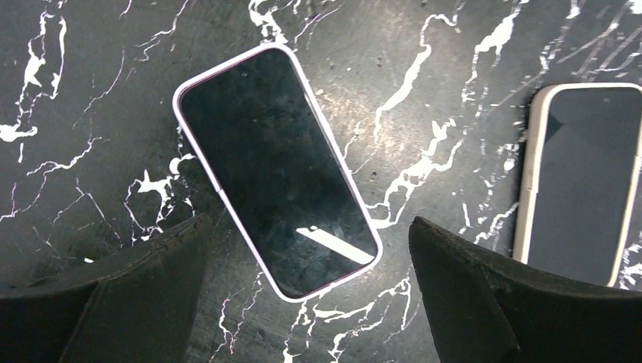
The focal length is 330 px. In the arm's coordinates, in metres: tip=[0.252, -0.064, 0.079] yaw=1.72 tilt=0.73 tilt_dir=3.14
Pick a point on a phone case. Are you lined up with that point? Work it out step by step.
Phone case: at (210, 73)
Spot straight below the gripper: (300, 201)
Offset right in the picture ≈ -0.049 m
Offset up in the picture ≈ 0.073 m
Picture right, in the arm's axes = (cos(yaw), sin(yaw)) = (cos(1.72), sin(1.72)) = (-0.149, 0.989)
Picture up, in the arm's axes = (-sin(yaw), cos(yaw)) = (-0.989, -0.149)
Move = offset right × picture right + offset up × picture up = -0.049 × (-0.149, 0.989) + 0.073 × (-0.989, -0.149) = (-0.065, -0.059) m
Goal = tip + move = (0.252, -0.064) + (-0.065, -0.059) = (0.187, -0.123) m
Distance to move = √((-0.065)² + (-0.059)²) = 0.088 m
Lined up (within 0.02 m)? 0.088 ≥ 0.02, so no
